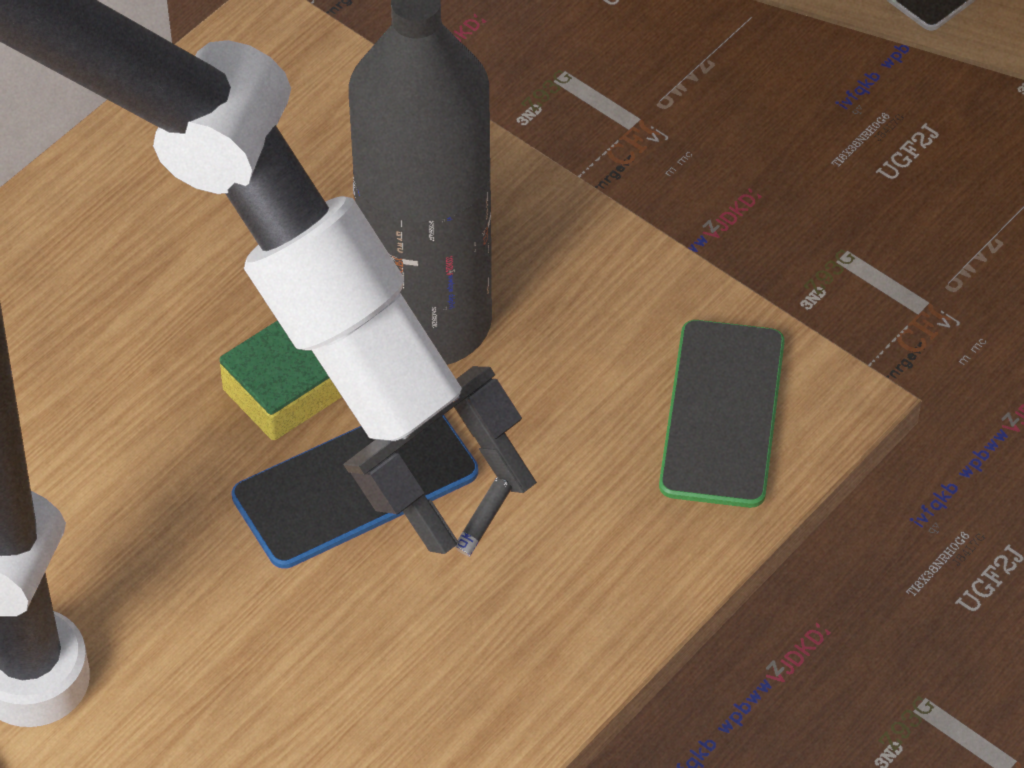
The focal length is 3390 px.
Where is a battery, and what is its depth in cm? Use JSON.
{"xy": [483, 516], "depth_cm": 180.9}
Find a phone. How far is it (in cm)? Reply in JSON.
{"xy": [722, 414], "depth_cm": 224.0}
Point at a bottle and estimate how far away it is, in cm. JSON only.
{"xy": [428, 171], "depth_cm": 210.9}
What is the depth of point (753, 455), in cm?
222.0
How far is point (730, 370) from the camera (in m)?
2.261
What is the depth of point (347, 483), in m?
2.208
